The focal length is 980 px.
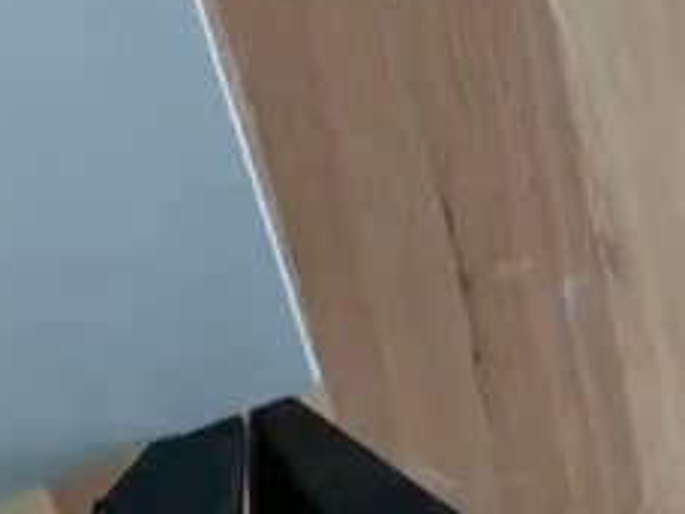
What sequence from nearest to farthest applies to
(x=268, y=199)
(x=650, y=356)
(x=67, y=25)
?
(x=67, y=25), (x=268, y=199), (x=650, y=356)

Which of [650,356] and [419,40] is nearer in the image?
[419,40]

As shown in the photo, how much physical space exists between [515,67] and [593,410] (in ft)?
0.182

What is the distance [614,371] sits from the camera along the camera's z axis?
0.161 m

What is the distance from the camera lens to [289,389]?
94mm

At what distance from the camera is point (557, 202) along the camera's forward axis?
152 mm

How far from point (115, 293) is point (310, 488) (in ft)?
0.083

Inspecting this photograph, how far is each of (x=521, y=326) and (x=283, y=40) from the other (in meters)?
0.057

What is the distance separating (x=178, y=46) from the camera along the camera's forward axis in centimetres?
8.4

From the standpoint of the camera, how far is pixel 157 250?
0.288 ft

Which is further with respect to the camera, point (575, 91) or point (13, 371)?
point (575, 91)

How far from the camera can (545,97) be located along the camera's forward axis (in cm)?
14.7

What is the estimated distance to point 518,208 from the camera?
15.0 cm

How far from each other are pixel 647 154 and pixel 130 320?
0.094m

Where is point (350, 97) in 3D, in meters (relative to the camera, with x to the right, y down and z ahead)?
(0.000, -0.022, 0.139)

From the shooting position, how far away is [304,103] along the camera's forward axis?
13.7 centimetres

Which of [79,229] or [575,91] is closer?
[79,229]

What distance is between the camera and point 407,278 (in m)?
0.147

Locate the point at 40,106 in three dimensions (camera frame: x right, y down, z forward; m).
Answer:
(-0.026, -0.013, 0.082)

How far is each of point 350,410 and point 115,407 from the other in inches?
2.53

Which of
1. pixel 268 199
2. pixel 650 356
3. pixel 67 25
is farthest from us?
pixel 650 356

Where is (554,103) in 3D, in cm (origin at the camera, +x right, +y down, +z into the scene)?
(2.9, -2.2, 14.8)

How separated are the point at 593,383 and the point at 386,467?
0.275ft
